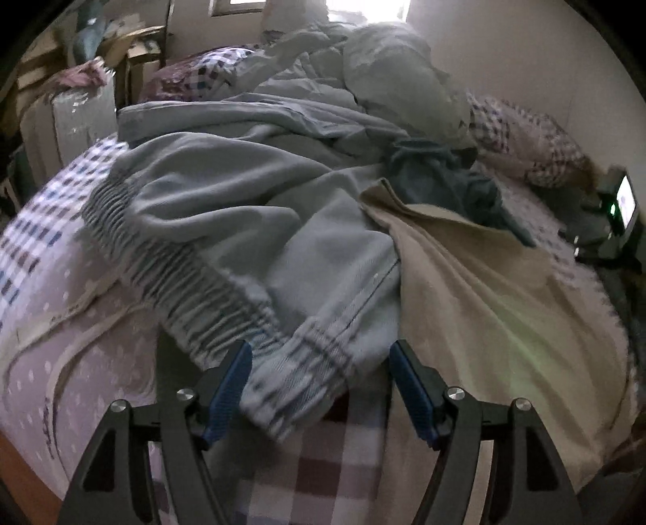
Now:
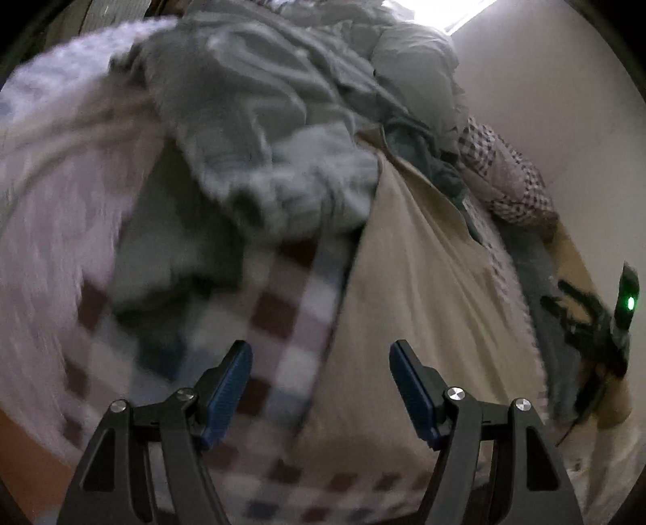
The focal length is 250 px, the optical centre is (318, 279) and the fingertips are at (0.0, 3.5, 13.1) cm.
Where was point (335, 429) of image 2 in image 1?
out of view
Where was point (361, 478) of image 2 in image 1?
out of view
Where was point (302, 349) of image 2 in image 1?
[351, 498]
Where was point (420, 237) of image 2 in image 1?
[464, 312]
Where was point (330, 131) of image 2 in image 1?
[330, 213]
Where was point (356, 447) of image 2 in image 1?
out of view
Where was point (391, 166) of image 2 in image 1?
[413, 230]
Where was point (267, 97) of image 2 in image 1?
[232, 231]
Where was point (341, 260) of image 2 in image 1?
[380, 391]
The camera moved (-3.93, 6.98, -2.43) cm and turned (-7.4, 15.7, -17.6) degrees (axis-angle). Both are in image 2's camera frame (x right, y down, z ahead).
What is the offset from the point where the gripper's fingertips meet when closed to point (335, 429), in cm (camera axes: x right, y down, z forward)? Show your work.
Match in image 1: out of view, so can't triangulate
Depth ≈ 13.4 cm
Right of the camera ≈ 1.1 cm
Down from the camera ≈ 9.2 cm
Offset = (right, down, depth) - fingertips = (1.1, 9.2, 13.4) - (0.0, 3.5, 13.1) = (1.1, 5.7, 0.3) cm
Would closing now pinch that exact spot? no
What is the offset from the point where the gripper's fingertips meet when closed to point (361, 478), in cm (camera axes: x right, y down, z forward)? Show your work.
Match in image 1: out of view, so can't triangulate
Depth ≈ 14.4 cm
Right of the camera ≈ 3.3 cm
Down from the camera ≈ 15.3 cm
Offset = (right, down, depth) - fingertips = (3.3, 15.3, 14.4) - (0.0, 3.5, 13.1) = (3.3, 11.8, 1.3) cm
Would closing now pinch that exact spot? no
